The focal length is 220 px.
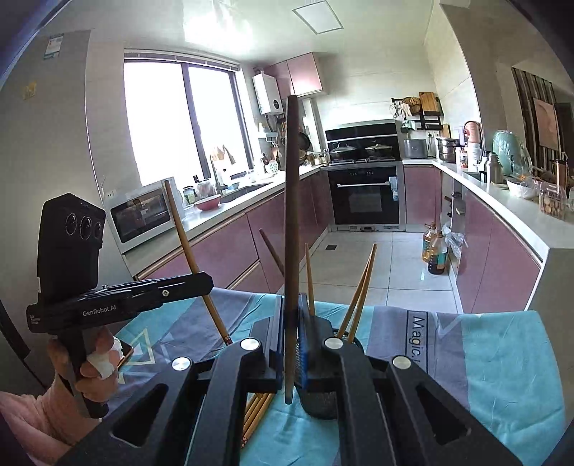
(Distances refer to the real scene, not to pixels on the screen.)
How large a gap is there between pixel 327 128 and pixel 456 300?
241.4 cm

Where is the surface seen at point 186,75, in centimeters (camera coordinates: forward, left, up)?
(136.3, 91.5, 154.8)

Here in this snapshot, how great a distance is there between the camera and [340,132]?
93.52 inches

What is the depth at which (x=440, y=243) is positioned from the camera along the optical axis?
1.402 metres

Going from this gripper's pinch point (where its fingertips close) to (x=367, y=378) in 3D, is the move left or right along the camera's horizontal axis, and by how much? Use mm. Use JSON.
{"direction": "right", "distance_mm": 25}

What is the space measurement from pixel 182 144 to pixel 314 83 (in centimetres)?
169.2

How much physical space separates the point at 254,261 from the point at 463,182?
1321mm

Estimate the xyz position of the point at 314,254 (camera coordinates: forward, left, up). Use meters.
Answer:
(2.181, -0.256, -0.066)

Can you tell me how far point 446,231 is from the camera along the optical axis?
1438 millimetres

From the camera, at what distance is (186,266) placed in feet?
2.845

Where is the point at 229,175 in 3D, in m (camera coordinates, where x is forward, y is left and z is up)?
(1.787, 0.508, 0.631)

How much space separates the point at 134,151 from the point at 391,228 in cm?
250.5

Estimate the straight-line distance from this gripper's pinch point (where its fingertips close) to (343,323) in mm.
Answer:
132

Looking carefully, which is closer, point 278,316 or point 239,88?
point 278,316

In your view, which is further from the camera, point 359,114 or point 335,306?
point 359,114

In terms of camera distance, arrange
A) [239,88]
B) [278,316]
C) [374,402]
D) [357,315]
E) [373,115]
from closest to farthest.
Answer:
[374,402]
[278,316]
[357,315]
[239,88]
[373,115]

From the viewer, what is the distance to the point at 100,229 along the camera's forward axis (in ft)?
0.510

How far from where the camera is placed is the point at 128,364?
33.0 centimetres

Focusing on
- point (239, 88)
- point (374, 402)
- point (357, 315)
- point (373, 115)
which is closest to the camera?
point (374, 402)

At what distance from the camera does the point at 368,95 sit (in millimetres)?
2077

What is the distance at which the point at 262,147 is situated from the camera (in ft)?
7.353

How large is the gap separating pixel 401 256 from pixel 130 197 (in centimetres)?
202.0

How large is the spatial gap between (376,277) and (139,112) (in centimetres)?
221.8

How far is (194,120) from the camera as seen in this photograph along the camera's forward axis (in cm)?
155.8

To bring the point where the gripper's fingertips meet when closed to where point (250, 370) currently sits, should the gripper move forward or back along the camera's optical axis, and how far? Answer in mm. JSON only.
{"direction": "back", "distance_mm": 59}

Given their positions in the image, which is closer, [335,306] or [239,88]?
[335,306]

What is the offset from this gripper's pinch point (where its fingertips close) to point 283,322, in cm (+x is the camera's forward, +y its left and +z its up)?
(-3.1, 0.3, 0.2)
